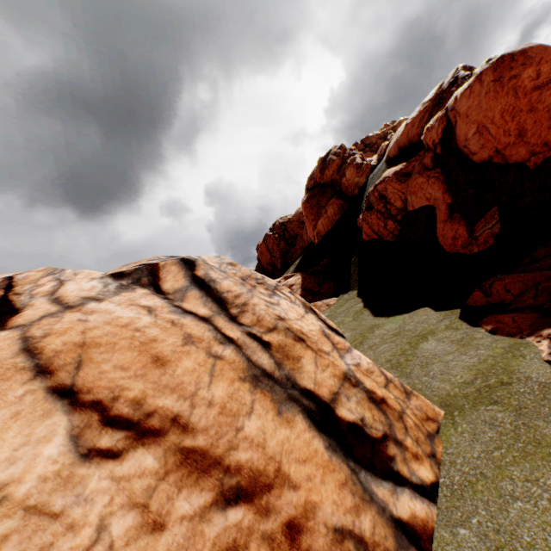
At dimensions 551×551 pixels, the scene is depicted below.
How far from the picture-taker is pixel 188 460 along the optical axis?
382 centimetres

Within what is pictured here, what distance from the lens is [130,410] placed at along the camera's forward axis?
3.94 meters

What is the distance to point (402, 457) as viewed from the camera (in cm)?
545

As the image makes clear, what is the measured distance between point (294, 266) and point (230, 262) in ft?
109

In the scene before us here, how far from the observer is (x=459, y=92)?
1406 cm

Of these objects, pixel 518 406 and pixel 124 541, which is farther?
pixel 518 406

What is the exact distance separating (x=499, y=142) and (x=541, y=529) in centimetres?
1428

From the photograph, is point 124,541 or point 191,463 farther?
point 191,463

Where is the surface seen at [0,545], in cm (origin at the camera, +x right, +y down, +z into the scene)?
(-246, 241, 246)

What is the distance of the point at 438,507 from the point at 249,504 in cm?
367

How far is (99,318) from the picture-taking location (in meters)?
4.88

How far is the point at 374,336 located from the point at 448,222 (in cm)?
766

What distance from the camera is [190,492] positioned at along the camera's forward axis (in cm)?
358

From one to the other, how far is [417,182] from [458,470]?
15.9 metres

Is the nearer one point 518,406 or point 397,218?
point 518,406

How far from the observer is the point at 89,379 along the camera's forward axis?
3986 mm

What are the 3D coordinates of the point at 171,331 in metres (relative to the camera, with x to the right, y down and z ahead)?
(-1.99, 1.06, 5.27)

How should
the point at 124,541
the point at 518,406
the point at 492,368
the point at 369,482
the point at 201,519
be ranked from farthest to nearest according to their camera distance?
1. the point at 492,368
2. the point at 518,406
3. the point at 369,482
4. the point at 201,519
5. the point at 124,541

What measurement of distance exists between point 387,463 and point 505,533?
69.3 inches

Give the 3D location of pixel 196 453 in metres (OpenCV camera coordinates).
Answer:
(-1.12, 2.53, 3.92)

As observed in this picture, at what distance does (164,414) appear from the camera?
4.09 m

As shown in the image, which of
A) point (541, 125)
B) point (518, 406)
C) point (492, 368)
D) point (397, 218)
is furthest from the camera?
point (397, 218)

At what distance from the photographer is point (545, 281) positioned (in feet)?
29.8
